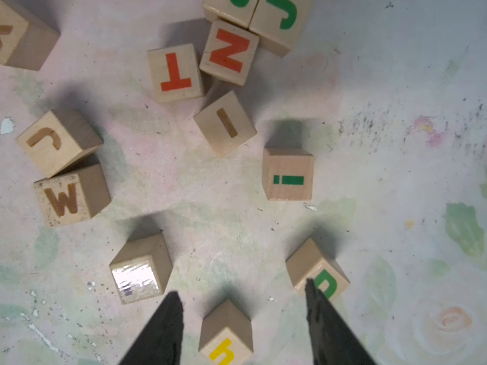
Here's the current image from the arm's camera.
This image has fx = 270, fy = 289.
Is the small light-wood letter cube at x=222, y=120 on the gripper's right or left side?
Left.
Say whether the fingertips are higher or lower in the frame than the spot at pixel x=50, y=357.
Higher.
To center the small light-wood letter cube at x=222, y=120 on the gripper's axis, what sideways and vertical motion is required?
Left 1.0 cm; up 2.6 cm.
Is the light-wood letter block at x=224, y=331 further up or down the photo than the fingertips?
Down.
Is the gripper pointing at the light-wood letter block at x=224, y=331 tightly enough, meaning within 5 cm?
No.
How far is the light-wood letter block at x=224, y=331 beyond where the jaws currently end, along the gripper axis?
~5.4 cm.
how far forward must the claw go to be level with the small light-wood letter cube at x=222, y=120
~9.5 cm.
